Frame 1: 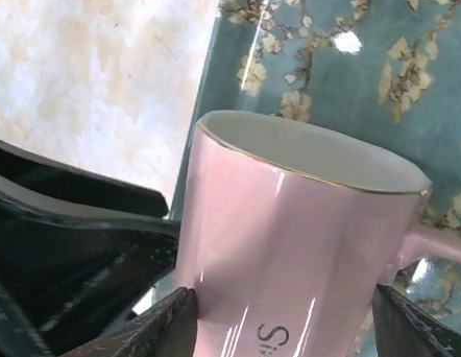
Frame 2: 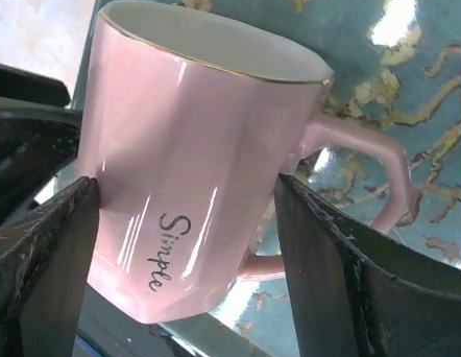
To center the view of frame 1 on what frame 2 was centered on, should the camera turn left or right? right
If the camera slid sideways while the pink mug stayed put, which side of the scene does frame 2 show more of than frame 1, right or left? right
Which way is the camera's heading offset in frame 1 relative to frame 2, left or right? left
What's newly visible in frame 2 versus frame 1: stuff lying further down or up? down
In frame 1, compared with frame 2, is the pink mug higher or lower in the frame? lower
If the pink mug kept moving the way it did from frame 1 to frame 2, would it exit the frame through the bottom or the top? the top
